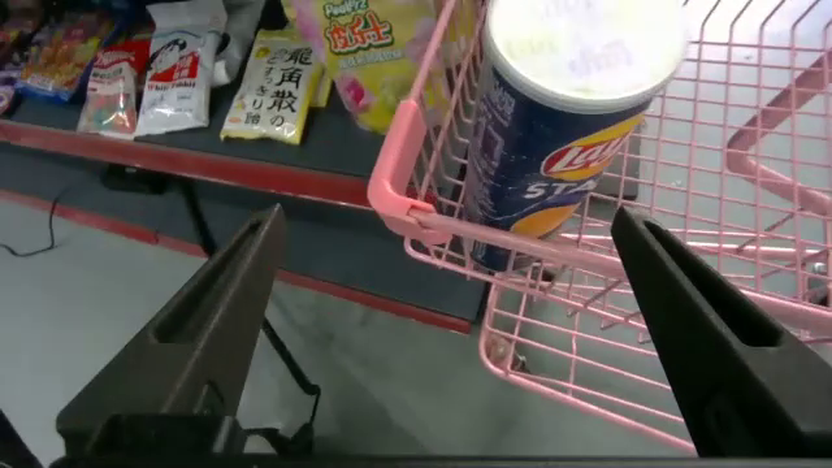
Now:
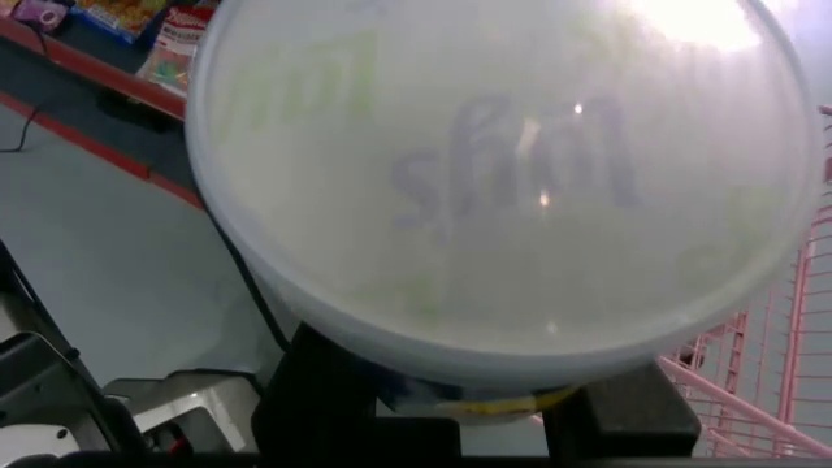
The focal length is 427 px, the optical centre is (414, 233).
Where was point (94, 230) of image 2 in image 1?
[122, 306]
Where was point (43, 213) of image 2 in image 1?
[78, 301]
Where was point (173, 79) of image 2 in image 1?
[109, 123]
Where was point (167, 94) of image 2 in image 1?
[108, 140]
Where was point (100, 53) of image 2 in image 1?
[45, 120]
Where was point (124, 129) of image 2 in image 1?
[127, 200]
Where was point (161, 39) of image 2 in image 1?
[91, 86]
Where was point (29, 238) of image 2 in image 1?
[69, 328]
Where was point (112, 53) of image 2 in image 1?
[55, 117]
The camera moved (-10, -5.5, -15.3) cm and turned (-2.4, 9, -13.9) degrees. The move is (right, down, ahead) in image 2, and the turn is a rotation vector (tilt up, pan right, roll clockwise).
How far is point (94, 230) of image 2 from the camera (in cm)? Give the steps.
In image 1: (122, 306)
Lens distortion: small
With the camera's turn undone = (122, 306) rotated by (2.4, -9, 13.9) degrees = (4, 206)
Parallax in x = 4 − 94 = -90 px
Pixels from centre = 4 − 414 = -410 px
Depth = (focal length × move right − pixels from centre × move ahead) ÷ parallax = (427 × (-10) − (-410) × (-15.3)) ÷ (-90) = (-4270 − 6273) ÷ (-90) = -10543 ÷ (-90) = 117.1 cm
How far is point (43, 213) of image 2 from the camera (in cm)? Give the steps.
In image 1: (78, 301)
Lens distortion: small
With the camera's turn undone = (78, 301) rotated by (2.4, -9, 13.9) degrees = (-52, 188)
Parallax in x = -52 − 43 = -95 px
Pixels from centre = -52 − 414 = -466 px
Depth = (focal length × move right − pixels from centre × move ahead) ÷ parallax = (427 × (-10) − (-466) × (-15.3)) ÷ (-95) = (-4270 − 7129.8) ÷ (-95) = -11399.8 ÷ (-95) = 120.0 cm
